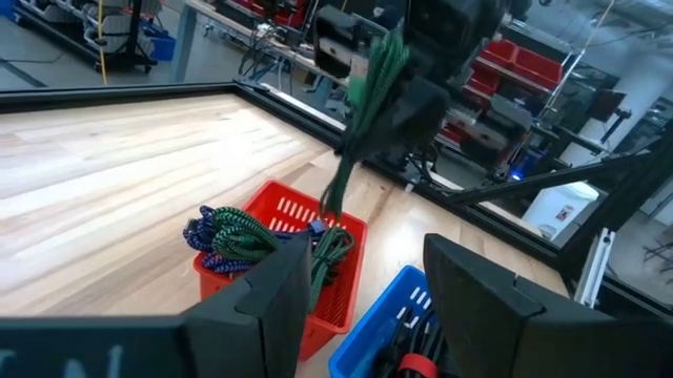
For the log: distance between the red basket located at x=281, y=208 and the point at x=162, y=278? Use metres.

0.12

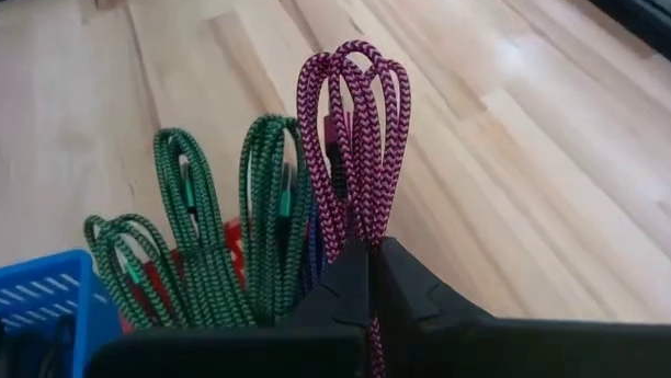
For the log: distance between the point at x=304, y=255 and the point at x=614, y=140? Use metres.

0.24

